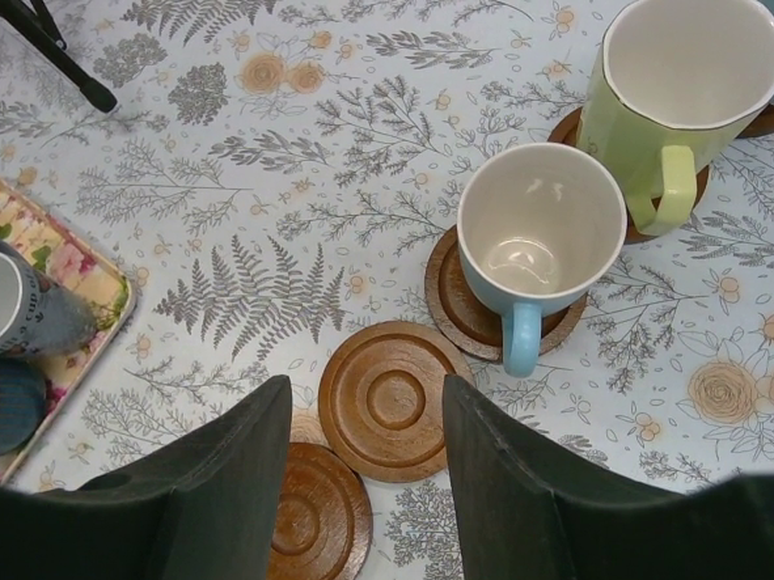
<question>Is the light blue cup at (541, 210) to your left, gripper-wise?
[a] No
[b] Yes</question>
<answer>a</answer>
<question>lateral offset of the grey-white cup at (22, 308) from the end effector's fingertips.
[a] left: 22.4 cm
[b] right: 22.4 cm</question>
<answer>a</answer>
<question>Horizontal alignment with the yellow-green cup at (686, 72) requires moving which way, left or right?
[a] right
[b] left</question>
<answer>a</answer>
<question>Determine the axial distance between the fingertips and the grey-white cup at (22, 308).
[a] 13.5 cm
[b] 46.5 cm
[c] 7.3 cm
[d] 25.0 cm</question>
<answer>a</answer>
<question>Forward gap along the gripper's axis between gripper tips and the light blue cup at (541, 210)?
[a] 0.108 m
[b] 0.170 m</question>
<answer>b</answer>
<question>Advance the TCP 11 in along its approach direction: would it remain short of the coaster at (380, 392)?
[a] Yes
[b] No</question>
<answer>b</answer>
